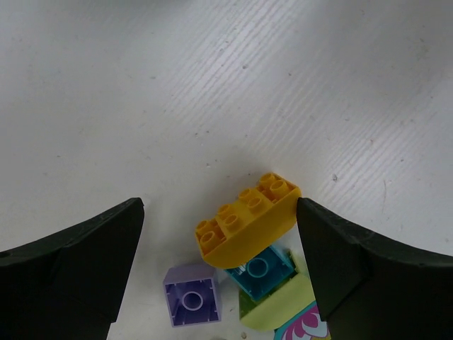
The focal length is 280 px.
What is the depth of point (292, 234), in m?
0.186
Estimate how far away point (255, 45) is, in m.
0.167
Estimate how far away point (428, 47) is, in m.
0.165
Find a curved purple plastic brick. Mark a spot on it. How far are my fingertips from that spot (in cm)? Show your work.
Where the fingertips would meet: at (217, 204), depth ≈ 14.9 cm
Curved purple plastic brick: at (191, 285), depth ≈ 17.4 cm
Forward = object depth - fingertip depth = 17.4 - 14.9 = 2.5 cm
Right of the fingertips ≈ -1.7 cm
Down from the fingertips ≈ 5.4 cm
Distance = √(forward² + right² + down²) = √(2.5² + (-1.7)² + 5.4²) = 6.2 cm
